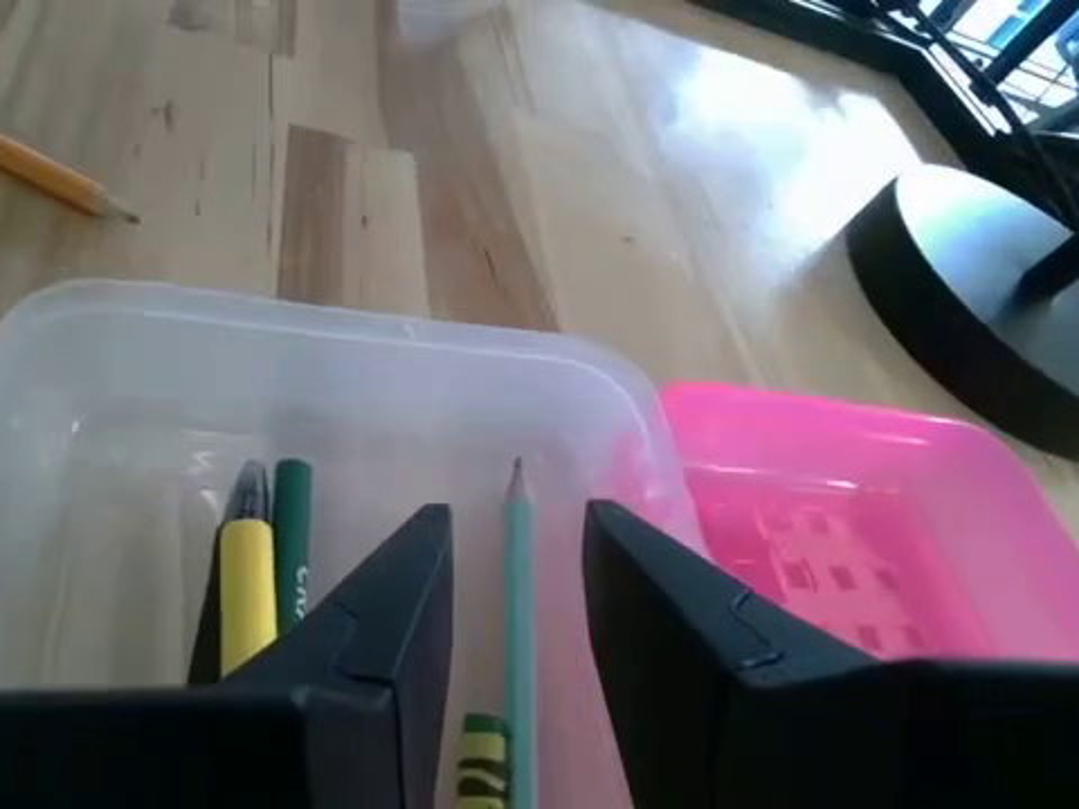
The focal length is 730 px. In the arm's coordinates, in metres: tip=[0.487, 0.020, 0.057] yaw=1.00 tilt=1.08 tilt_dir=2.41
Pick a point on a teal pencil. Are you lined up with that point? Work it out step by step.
Teal pencil: at (518, 693)
Where the gripper would land if it went straight down: (417, 663)
Offset right in the picture ≈ 0.018 m
Offset up in the picture ≈ -0.008 m
Picture right, in the arm's axes = (cos(yaw), sin(yaw)) = (cos(1.00), sin(1.00)) = (0.540, 0.841)
Picture up, in the arm's axes = (-sin(yaw), cos(yaw)) = (-0.841, 0.540)
Move = offset right × picture right + offset up × picture up = 0.018 × (0.540, 0.841) + (-0.008) × (-0.841, 0.540) = (0.016, 0.011) m
New position = tip + move = (0.487, 0.020) + (0.016, 0.011) = (0.503, 0.031) m
Distance to move = √(0.016² + 0.011²) = 0.019 m
Lined up (within 0.02 m)? 0.019 < 0.02, so yes
